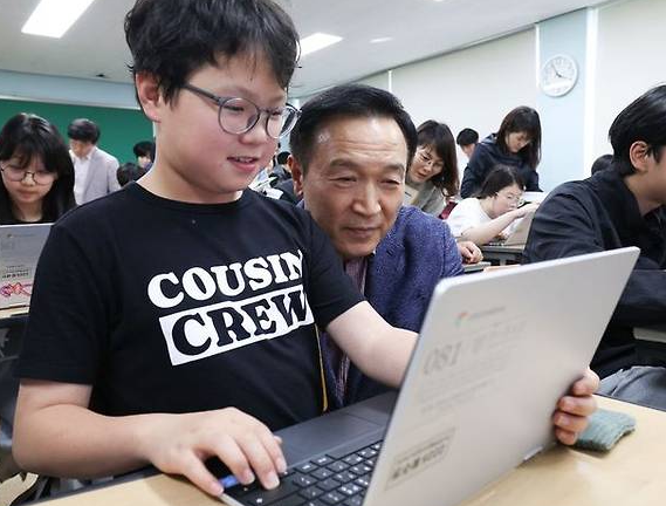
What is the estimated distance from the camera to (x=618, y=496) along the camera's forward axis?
1.70ft

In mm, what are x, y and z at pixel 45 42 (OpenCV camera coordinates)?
(-3352, -2446, 6392)

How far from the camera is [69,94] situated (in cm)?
838

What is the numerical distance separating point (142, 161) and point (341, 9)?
8.85ft

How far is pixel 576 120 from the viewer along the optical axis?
5800mm

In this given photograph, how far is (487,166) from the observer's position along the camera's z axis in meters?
3.91

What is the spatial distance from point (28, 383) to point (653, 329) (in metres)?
1.18

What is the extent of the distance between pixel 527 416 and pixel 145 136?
987cm

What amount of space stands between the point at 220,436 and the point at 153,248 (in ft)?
1.04

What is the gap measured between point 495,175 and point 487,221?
0.34 m

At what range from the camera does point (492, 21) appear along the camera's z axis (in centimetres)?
592

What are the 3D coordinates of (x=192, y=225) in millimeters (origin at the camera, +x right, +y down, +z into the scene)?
(-201, -39, 790)

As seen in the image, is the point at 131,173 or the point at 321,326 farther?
the point at 131,173

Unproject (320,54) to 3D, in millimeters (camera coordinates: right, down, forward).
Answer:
(-170, -2603, 7276)

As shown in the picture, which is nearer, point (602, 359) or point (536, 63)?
point (602, 359)

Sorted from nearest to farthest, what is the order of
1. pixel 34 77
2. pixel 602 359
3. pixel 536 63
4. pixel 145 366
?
pixel 145 366
pixel 602 359
pixel 536 63
pixel 34 77

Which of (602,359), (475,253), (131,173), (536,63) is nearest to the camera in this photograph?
(602,359)

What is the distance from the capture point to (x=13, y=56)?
7045 millimetres

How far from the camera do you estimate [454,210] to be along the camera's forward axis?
341 cm

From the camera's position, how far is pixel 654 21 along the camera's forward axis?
16.7ft

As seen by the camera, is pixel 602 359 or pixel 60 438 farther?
pixel 602 359

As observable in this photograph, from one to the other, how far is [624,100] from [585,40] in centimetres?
74

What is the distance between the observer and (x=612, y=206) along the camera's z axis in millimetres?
1461
